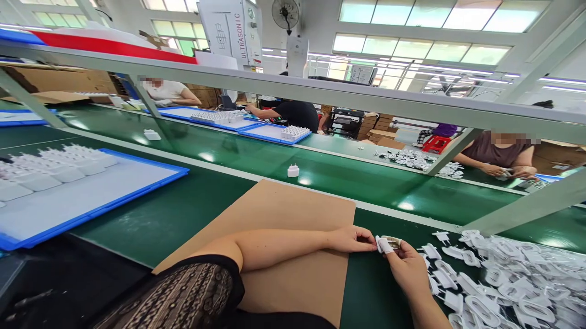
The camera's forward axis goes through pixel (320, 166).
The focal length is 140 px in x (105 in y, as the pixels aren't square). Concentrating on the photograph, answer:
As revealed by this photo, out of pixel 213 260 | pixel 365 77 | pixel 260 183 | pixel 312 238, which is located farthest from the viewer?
pixel 365 77

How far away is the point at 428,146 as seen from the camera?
127.08 inches

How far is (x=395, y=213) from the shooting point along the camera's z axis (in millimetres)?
493

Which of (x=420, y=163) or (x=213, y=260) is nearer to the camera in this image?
(x=213, y=260)

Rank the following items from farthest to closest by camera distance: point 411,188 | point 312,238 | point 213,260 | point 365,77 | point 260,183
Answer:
1. point 365,77
2. point 411,188
3. point 260,183
4. point 312,238
5. point 213,260

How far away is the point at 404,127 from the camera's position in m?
3.601

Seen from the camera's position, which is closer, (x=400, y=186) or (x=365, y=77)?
(x=400, y=186)

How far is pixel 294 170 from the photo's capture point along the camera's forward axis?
2.031ft

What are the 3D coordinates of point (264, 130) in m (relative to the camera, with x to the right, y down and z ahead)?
(-0.413, -0.359, 1.063)

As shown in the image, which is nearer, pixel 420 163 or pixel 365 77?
pixel 420 163

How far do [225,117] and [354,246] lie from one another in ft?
4.550

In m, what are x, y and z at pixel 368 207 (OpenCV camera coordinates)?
(0.174, 0.191, 0.506)

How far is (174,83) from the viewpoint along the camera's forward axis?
1.309 m

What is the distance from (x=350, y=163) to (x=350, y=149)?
243 millimetres

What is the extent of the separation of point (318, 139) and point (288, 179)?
0.694 m

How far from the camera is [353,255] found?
0.354m

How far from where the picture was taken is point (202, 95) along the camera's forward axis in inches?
136.35

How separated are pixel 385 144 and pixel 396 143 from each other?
0.112m

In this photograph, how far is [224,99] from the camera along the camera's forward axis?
4.577 ft

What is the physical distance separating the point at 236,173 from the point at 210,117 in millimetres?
891

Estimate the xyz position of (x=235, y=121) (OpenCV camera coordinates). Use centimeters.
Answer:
(-70.9, -51.1, 120.4)

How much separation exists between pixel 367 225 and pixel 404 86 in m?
5.496

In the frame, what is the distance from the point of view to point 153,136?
2.495ft
